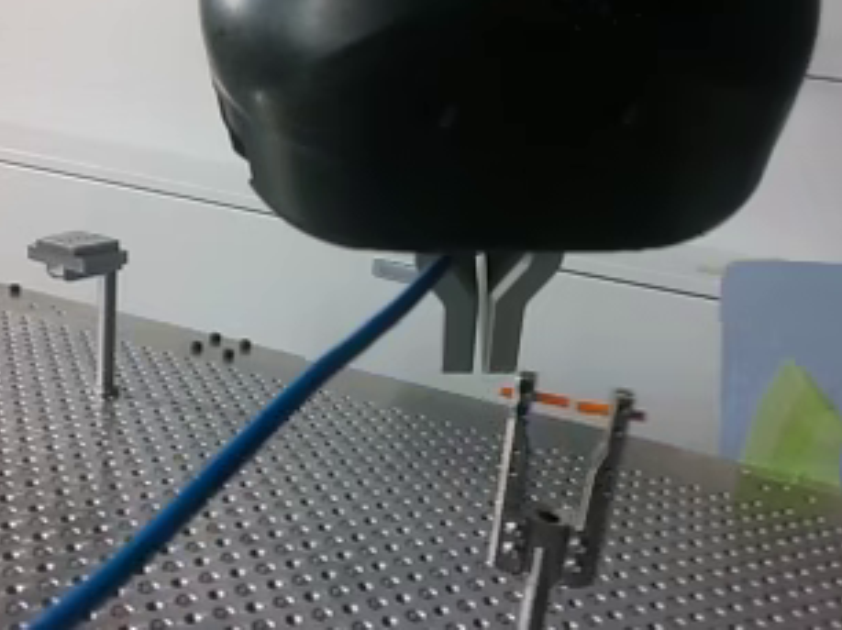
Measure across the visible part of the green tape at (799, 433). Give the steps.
Physical size ≈ 7.2 cm
Edge pixels: (789, 478), (817, 386)
Size in the image = √((817 − 789)² + (478 − 386)²) = 96 px
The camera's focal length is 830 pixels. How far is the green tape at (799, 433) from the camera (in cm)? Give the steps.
Distance = focal length × physical size ÷ size in the image = 830 × 7.2 ÷ 96 = 62.2 cm
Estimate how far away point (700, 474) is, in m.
0.600
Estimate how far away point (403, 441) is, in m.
0.588
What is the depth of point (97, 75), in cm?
152.5
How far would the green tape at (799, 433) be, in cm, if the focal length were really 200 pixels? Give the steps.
Distance = focal length × physical size ÷ size in the image = 200 × 7.2 ÷ 96 = 15.0 cm
